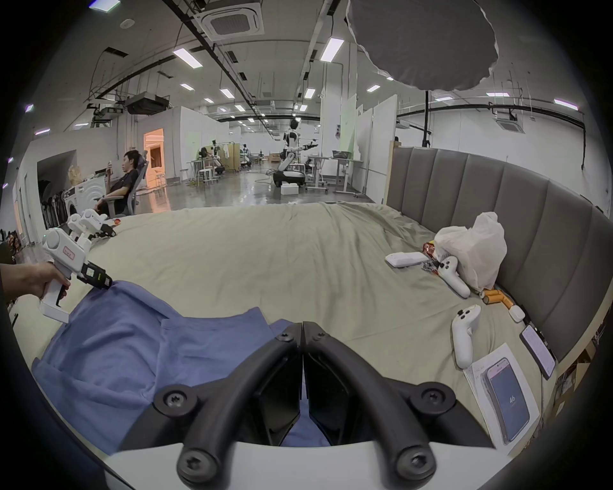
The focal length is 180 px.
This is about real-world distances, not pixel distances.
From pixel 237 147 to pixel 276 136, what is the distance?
149.5 cm

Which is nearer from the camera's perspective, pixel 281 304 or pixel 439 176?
pixel 281 304

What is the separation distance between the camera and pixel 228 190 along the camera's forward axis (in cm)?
382.2

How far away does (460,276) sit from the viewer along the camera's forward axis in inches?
14.05

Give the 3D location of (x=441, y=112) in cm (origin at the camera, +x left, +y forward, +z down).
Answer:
(-521.2, 443.5, -517.6)

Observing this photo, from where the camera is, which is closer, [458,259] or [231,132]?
[458,259]

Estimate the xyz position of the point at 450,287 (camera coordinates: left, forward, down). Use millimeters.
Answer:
(-363, 355, 106)

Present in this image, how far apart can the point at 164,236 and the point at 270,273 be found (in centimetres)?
47.2

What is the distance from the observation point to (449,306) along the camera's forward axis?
0.983 ft

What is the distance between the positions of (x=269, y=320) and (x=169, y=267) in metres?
0.319

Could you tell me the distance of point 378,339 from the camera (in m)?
0.248

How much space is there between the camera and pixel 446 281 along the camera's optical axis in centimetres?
37.2

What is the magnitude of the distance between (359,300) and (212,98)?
27.108ft

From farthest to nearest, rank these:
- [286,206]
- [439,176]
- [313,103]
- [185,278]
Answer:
[313,103]
[286,206]
[439,176]
[185,278]

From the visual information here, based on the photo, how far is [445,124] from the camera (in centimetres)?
451.7

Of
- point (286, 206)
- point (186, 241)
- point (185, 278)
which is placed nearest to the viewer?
point (185, 278)

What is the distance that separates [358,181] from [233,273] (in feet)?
12.344

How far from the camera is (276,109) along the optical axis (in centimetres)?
576.3

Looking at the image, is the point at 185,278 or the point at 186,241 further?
the point at 186,241

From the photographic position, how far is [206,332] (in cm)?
24.0

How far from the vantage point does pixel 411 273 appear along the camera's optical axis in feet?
1.327

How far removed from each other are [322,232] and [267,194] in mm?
3019

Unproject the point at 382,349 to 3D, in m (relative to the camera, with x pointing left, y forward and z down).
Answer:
(-0.115, 0.232, 0.159)
